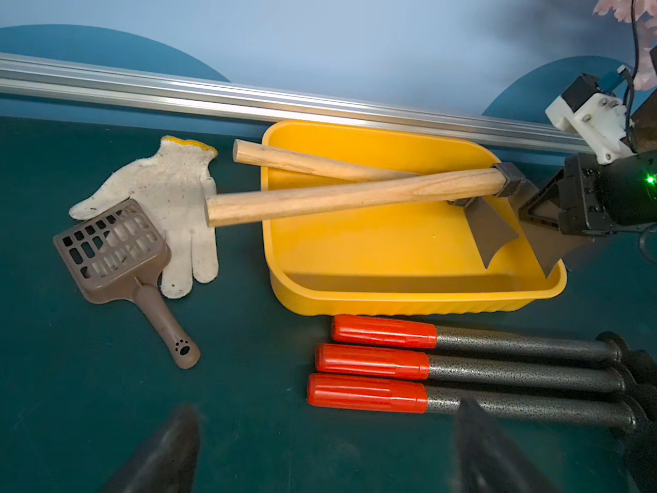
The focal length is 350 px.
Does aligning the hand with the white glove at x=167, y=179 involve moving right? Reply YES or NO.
NO
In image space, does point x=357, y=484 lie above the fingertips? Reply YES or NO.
NO
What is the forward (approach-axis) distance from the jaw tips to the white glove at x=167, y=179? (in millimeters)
328 mm
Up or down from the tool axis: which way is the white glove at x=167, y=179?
Down
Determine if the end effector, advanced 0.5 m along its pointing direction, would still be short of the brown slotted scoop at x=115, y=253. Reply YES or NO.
NO
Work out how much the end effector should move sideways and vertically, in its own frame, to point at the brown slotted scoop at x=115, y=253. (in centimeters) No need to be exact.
Left: 20 cm, then down: 10 cm
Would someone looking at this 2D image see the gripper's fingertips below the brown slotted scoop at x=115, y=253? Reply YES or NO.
YES
